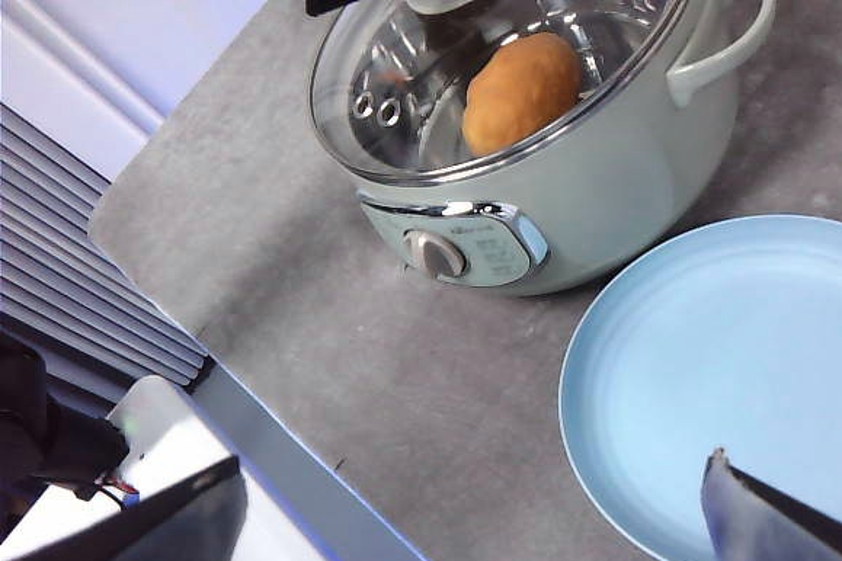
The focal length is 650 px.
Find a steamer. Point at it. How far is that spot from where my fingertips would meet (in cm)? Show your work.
Where the fingertips would meet: at (476, 473), depth ≈ 13.4 cm
Steamer: at (582, 175), depth ≈ 33.4 cm
Forward = object depth - fingertip depth = 33.4 - 13.4 = 20.0 cm
Right of the fingertips ≈ 5.4 cm
Down from the fingertips ≈ -11.3 cm
Distance = √(forward² + right² + down²) = √(20.0² + 5.4² + (-11.3)²) = 23.6 cm
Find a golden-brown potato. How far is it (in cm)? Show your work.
Pixel: (519, 90)
Opposite edges: (461, 125), (576, 53)
Apparent span = √((576 - 461)² + (125 - 53)²) = 136 px
Actual span ≈ 8.3 cm
Distance = focal length · actual span / apparent span = 650 · 8.3 / 136 = 39.7 cm
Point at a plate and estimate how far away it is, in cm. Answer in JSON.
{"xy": [755, 385], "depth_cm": 35.2}
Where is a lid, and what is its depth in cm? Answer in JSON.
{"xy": [435, 73], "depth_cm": 46.3}
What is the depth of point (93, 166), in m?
1.367
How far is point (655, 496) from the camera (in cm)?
34.9
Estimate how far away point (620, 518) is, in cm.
34.0
